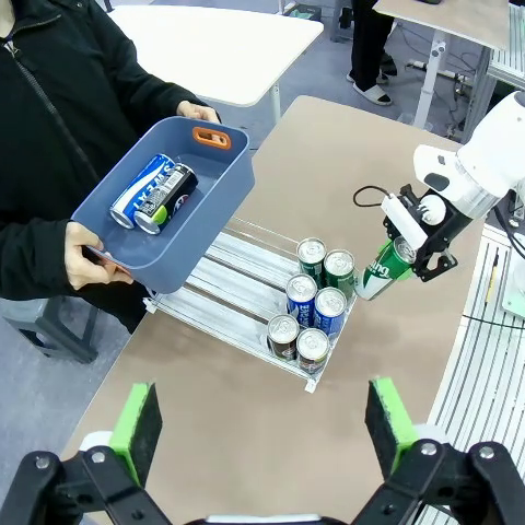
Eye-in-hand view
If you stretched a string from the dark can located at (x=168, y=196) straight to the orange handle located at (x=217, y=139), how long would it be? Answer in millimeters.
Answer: Approximately 133 mm
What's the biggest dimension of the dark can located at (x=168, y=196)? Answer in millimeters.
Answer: Approximately 124 mm
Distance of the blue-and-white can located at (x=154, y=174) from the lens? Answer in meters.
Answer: Approximately 0.610 m
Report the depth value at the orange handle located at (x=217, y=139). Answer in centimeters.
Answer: Approximately 63.7 cm
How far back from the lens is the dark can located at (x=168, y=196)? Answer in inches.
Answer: Approximately 23.3 in
